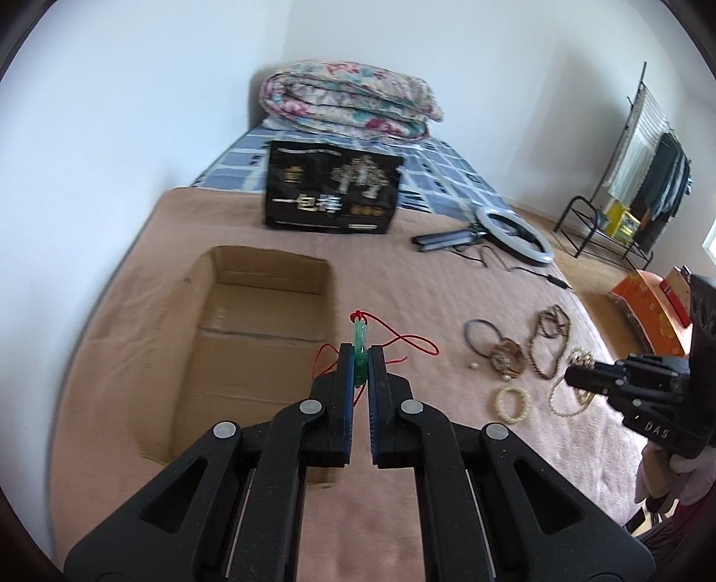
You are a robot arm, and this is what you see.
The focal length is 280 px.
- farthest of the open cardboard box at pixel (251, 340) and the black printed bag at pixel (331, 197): The black printed bag.
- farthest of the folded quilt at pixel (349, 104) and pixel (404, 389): The folded quilt at pixel (349, 104).
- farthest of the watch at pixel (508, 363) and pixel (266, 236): Pixel (266, 236).
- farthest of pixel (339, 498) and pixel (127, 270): Pixel (127, 270).
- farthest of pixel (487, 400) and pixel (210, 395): Pixel (487, 400).
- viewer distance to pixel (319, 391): 3.5 in.
